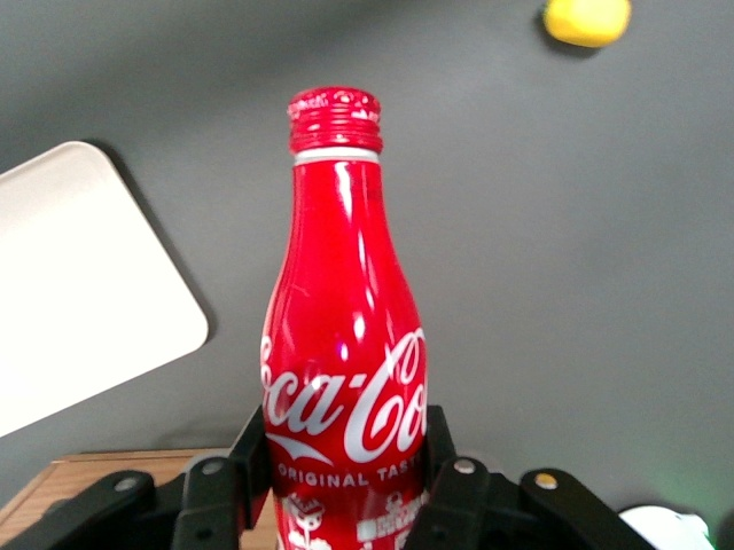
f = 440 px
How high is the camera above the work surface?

19.8 in.

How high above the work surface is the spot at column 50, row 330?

0.0 in.

